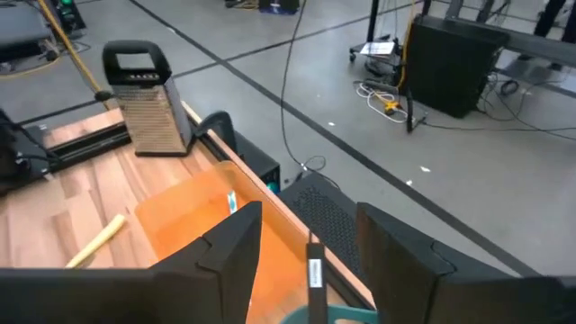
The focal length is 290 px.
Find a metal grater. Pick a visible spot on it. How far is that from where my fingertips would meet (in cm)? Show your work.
Where the fingertips would meet: pixel (314, 213), depth ≈ 10.9 cm
Metal grater: pixel (147, 95), depth ≈ 57.4 cm
Forward = object depth - fingertip depth = 57.4 - 10.9 = 46.5 cm
Right of the fingertips ≈ -28.4 cm
Down from the fingertips ≈ -15.3 cm
Straight-line distance = √(forward² + right² + down²) = √(46.5² + (-28.4)² + (-15.3)²) = 56.6 cm
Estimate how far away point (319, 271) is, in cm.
29.7
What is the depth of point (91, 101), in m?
2.559
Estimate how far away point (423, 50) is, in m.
2.079
